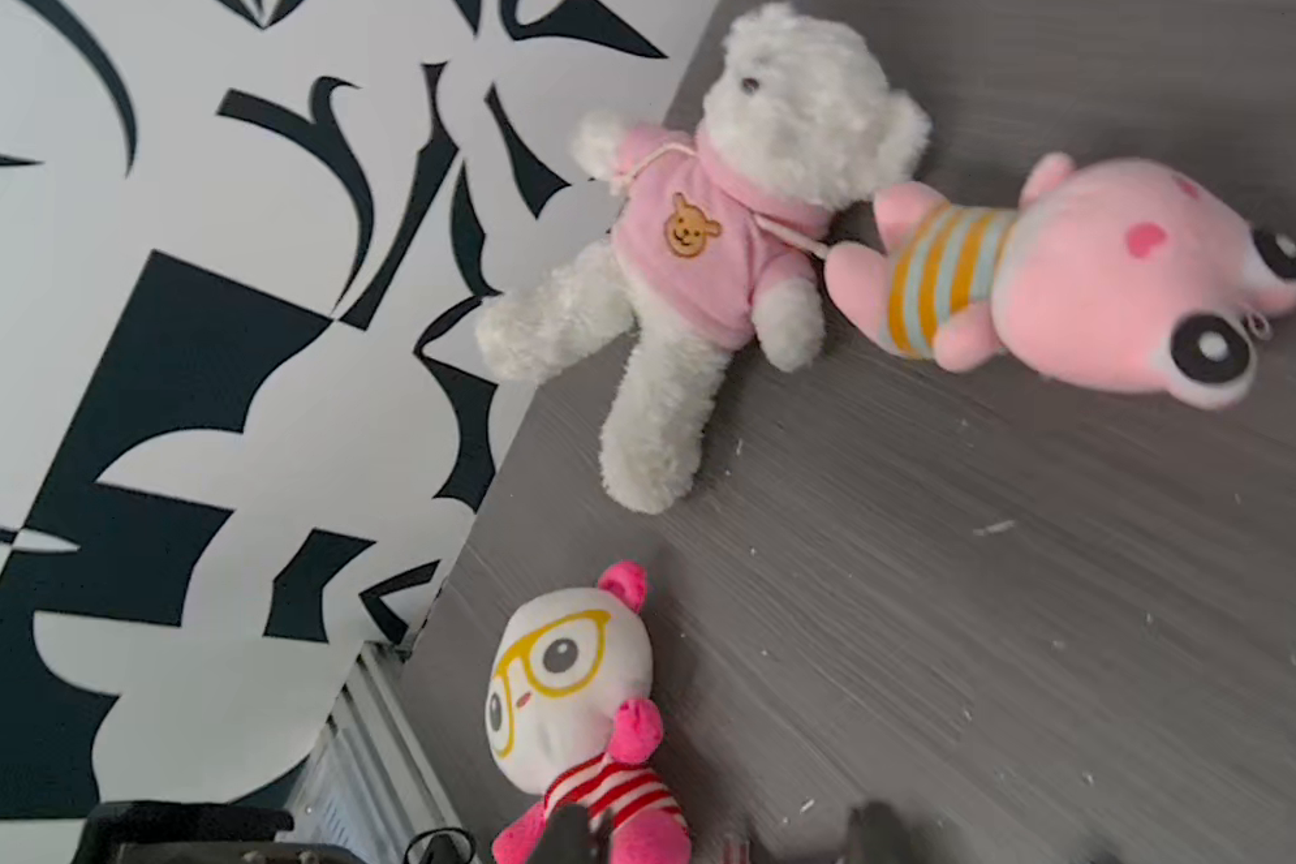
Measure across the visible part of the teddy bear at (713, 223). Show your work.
Actual span ≈ 26.0 cm
Edges: (585, 356), (872, 58)
Apparent span = √((872 - 585)² + (356 - 58)²) = 414 px
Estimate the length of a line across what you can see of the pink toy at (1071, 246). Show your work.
Actual span ≈ 8.8 cm
Edges: (1052, 376), (1084, 168)
Apparent span = √((1084 - 1052)² + (376 - 168)²) = 210 px
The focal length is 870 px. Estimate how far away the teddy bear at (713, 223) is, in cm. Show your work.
Depth = focal length · actual span / apparent span = 870 · 26.0 / 414 = 54.6 cm
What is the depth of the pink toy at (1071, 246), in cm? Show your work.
Depth = focal length · actual span / apparent span = 870 · 8.8 / 210 = 36.5 cm
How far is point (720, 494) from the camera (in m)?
0.587
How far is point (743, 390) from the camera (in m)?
0.603
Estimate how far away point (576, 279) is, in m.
0.589
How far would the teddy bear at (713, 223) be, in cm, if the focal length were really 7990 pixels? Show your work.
Depth = focal length · actual span / apparent span = 7990 · 26.0 / 414 = 501.8 cm
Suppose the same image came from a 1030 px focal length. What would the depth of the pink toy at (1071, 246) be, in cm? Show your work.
Depth = focal length · actual span / apparent span = 1030 · 8.8 / 210 = 43.2 cm
